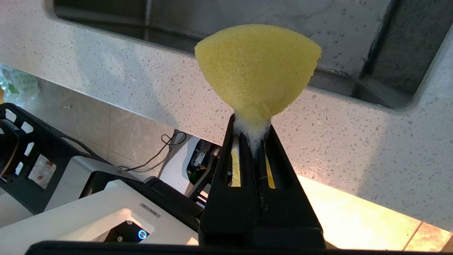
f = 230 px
grip width for the yellow sponge at (257, 58) ... 4 centimetres
